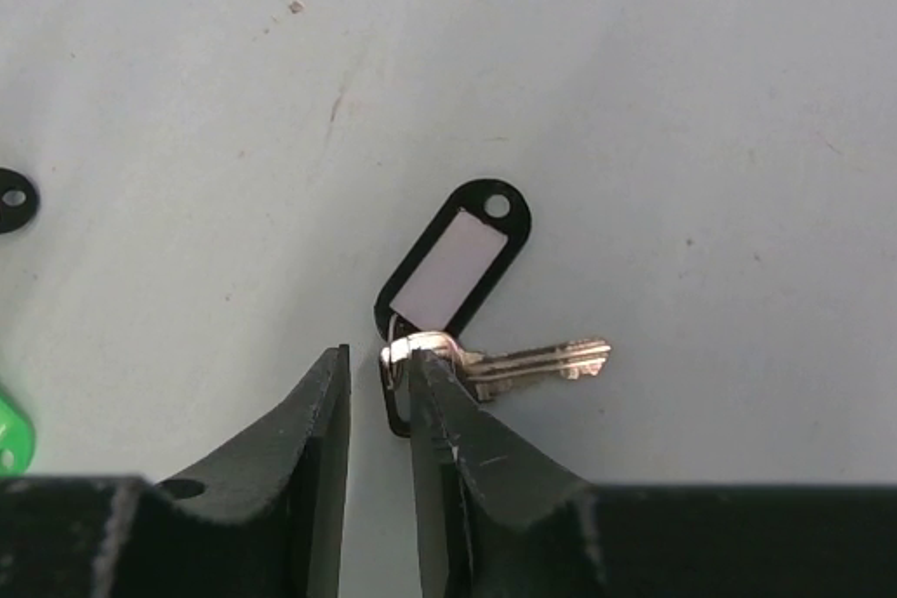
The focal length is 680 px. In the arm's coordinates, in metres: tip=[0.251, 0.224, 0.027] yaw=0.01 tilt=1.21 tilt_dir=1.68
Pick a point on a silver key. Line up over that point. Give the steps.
Silver key: pixel (489, 376)
Spot straight below the gripper: (397, 379)
Error right in the image ≈ 0.022 m
Error up in the image ≈ 0.000 m
Image right, in the arm's axes = (cos(yaw), sin(yaw)) = (cos(0.01), sin(0.01)) = (1.000, 0.010)
Image up, in the arm's axes = (-sin(yaw), cos(yaw)) = (-0.010, 1.000)
Move = error right · image right + error up · image up = 0.022 · (1.000, 0.010) + 0.000 · (-0.010, 1.000) = (0.022, 0.000) m
New position = tip + move = (0.251, 0.224) + (0.022, 0.000) = (0.273, 0.224) m
Distance to move = √(0.022² + 0.000²) = 0.022 m
Lined up already (within 0.02 m)? 0.022 ≥ 0.02, so no
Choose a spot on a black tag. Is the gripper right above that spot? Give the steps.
Black tag: pixel (463, 254)
Spot straight below the gripper: (397, 379)
Error right in the image ≈ 0.017 m
Error up in the image ≈ 0.031 m
Image right, in the arm's axes = (cos(yaw), sin(yaw)) = (cos(0.01), sin(0.01)) = (1.000, 0.010)
Image up, in the arm's axes = (-sin(yaw), cos(yaw)) = (-0.010, 1.000)
Move = error right · image right + error up · image up = 0.017 · (1.000, 0.010) + 0.031 · (-0.010, 1.000) = (0.017, 0.031) m
New position = tip + move = (0.251, 0.224) + (0.017, 0.031) = (0.268, 0.255) m
Distance to move = √(0.017² + 0.031²) = 0.035 m
Lined up (within 0.02 m)? 0.035 ≥ 0.02, so no
